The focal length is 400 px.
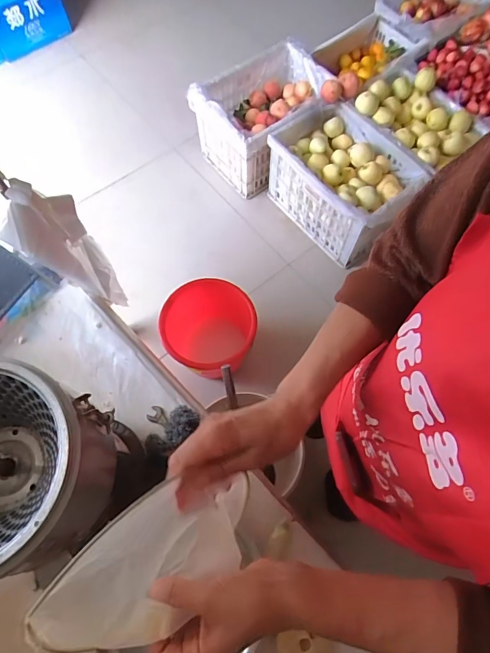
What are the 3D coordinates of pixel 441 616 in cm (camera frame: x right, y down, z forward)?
(15.1, 22.3, 29.1)

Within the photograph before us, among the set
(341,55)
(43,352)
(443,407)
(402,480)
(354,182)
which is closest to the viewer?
(443,407)

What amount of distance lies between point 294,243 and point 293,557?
3.974ft

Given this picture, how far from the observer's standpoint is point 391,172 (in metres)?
1.514

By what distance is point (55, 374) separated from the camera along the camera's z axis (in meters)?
0.913

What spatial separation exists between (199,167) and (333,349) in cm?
159.7

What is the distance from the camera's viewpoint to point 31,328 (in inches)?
37.13

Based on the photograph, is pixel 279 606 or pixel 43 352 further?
pixel 43 352

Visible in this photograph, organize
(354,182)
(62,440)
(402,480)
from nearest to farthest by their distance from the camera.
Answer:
(402,480), (62,440), (354,182)

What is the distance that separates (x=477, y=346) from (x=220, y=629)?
11.07 inches

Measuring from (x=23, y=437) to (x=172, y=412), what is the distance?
1.110 ft

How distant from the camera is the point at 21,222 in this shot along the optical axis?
0.807 m

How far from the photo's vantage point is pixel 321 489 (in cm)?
121.7

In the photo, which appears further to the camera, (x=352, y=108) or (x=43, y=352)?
(x=352, y=108)

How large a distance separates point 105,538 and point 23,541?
0.531 ft

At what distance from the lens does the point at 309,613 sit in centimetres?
29.5

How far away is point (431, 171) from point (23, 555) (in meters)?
1.631

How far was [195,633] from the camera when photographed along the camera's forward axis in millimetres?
309

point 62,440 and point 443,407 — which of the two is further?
point 62,440

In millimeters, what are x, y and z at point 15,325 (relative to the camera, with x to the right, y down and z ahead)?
(-542, -1, 953)

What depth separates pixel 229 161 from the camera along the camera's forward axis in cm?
168.6

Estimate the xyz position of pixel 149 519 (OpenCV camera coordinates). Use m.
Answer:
(-0.077, 0.157, 0.317)

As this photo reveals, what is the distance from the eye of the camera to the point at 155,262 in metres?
1.578
